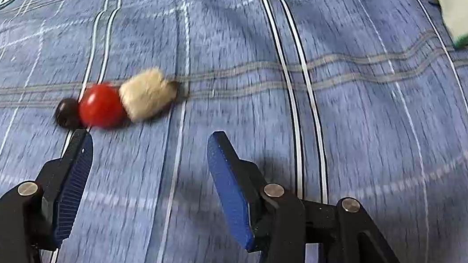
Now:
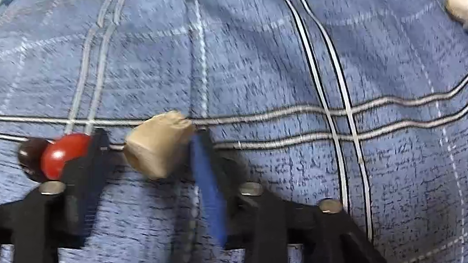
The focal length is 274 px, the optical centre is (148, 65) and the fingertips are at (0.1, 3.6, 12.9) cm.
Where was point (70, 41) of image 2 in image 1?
[81, 24]
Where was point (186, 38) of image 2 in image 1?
[173, 17]
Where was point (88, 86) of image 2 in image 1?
[97, 58]
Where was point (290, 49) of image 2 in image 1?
[257, 21]
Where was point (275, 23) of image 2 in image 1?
[246, 1]
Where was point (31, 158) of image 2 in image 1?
[69, 108]
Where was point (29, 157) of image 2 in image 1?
[67, 107]
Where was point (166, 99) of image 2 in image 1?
[157, 63]
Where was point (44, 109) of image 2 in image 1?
[62, 78]
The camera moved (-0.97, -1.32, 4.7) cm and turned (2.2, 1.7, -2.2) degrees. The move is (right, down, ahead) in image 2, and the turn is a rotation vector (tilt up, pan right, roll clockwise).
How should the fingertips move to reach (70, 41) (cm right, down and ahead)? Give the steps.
In image 1: (81, 24)
Lens distortion: small
With the camera's turn undone = (81, 24) rotated by (-2.2, -1.7, 2.2) degrees = (74, 32)
Shift in y = 32 − 41 = -9 px, too small to triangulate
Depth ≈ 22.3 cm
Right of the camera ≈ -6.5 cm
Down from the camera ≈ -2.0 cm
Offset = (right, down, depth) − fingertips = (-6.5, -2.0, 22.3) − (0.1, 3.6, 12.9) = (-6.6, -5.6, 9.4) cm
Between the fingers? no
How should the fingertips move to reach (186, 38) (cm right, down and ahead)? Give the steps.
In image 1: (173, 17)
Lens distortion: small
With the camera's turn undone = (173, 17) rotated by (-2.2, -1.7, 2.2) degrees = (166, 29)
Shift in x = 166 − 186 = -20 px
Pixels from centre = 166 − 148 = 18 px
Depth = (focal length × move right − pixels from centre × move ahead) ÷ shift = (274 × (-0.97) − 18 × 4.7) ÷ (-20) = (-265.78 − 84.6) ÷ (-20) = -350.38 ÷ (-20) = 17.5 cm
Right of the camera = (x − centre x) × depth ÷ focal length = (186 − 148) × 17.5 ÷ 274 = 2.4 cm
Down from the camera = (y − centre y) × depth ÷ focal length = (38 − 65) × 17.5 ÷ 274 = -1.7 cm
Offset = (right, down, depth) − fingertips = (2.4, -1.7, 17.5) − (0.1, 3.6, 12.9) = (2.3, -5.3, 4.6) cm
Between the fingers? no
